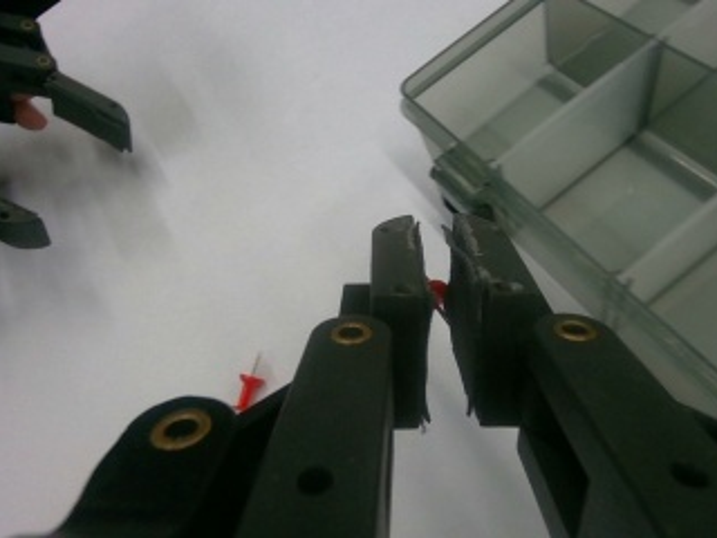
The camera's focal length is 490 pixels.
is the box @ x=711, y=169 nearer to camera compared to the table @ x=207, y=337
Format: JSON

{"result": true}

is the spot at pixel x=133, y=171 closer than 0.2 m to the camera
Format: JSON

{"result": false}

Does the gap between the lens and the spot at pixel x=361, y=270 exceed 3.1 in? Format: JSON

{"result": true}

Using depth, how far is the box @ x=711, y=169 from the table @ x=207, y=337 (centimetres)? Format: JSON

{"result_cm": 20}

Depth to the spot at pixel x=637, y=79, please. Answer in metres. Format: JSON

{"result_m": 0.14}

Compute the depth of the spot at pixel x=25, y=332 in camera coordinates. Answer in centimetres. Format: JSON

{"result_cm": 25}

